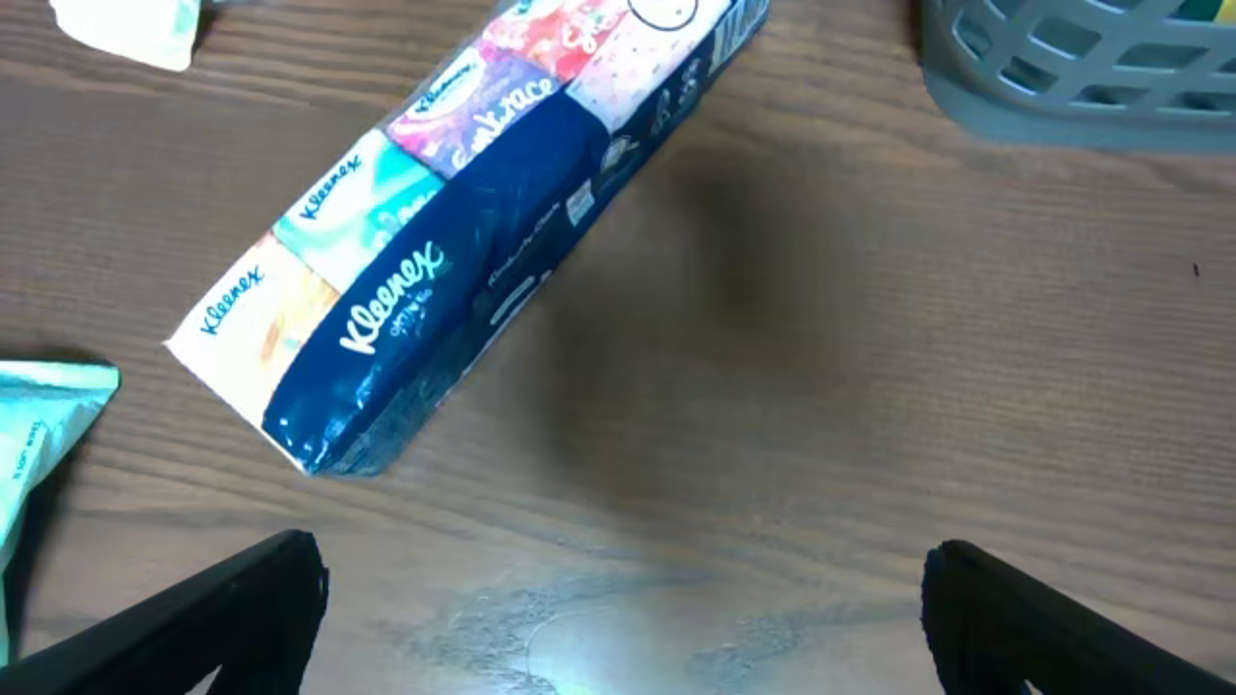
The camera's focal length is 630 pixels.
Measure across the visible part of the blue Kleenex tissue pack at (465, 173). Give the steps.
Real size ≈ 8.3 cm
Endpoints: (398, 113), (562, 260)
Apparent size = sqrt((562 - 398)^2 + (260 - 113)^2) = 220 px
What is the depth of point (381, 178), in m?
0.22
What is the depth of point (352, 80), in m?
0.30
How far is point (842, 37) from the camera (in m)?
0.30
